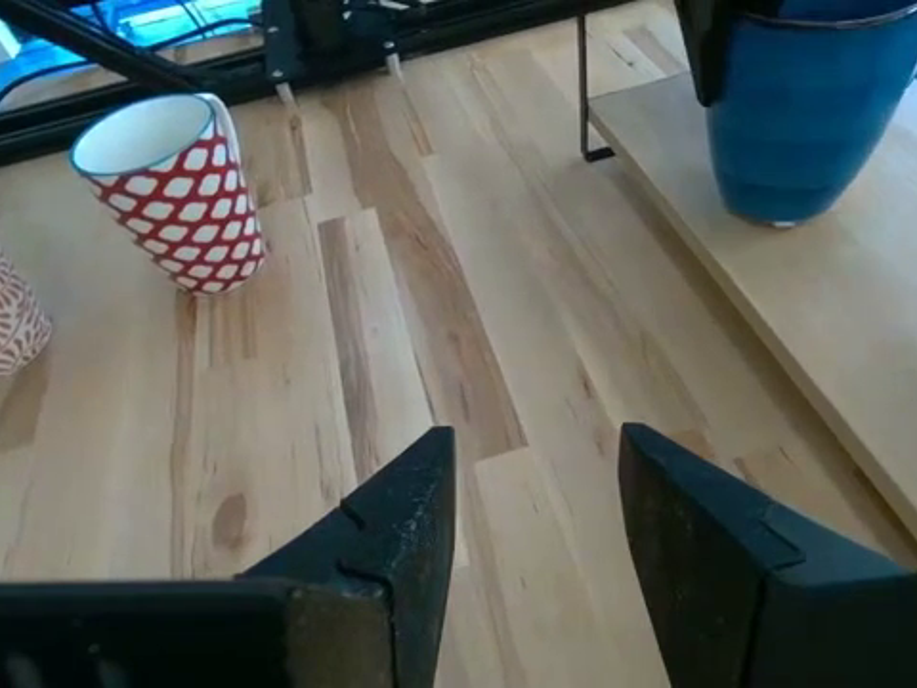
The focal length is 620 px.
Query: On the wrist camera, does the arm need to shift up or down to be pointed dead at the blue mug at (820, 60)?
[1] up
[2] down
Result: 1
Query: Should the hand be moved left or right to match up with the patterned mug at (184, 209)?
[1] left
[2] right
Result: 1
Query: how much do we shift the wrist sideways to center the fingers on the blue mug at (820, 60)
[1] right: 12.5 centimeters
[2] left: 12.5 centimeters
Result: 1
